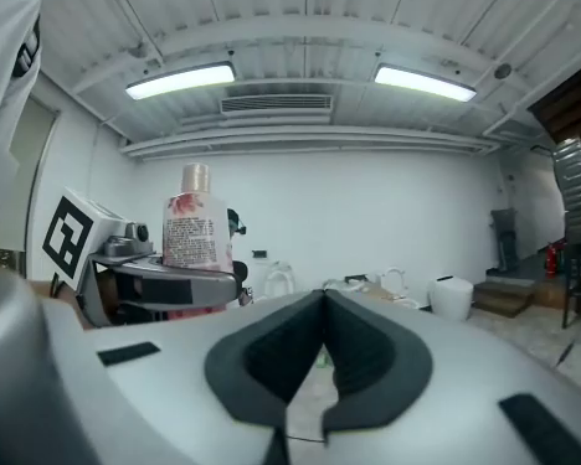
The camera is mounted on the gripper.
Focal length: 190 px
Give me the range from the camera to the surface at (x=265, y=234). Answer in feet. A rough figure will do. Write numbers in words.
nine feet

Need to know the nearer one: the surface at (x=369, y=191) or the surface at (x=301, y=118).
the surface at (x=301, y=118)

How far is the surface at (x=356, y=283) from me, looking through this camera, in feet? A rough figure will do. Write numbers in words.
seven feet

What's the distance to the surface at (x=451, y=233) from the camera position, in feet? A rough figure will do. Write numbers in words.
eight feet

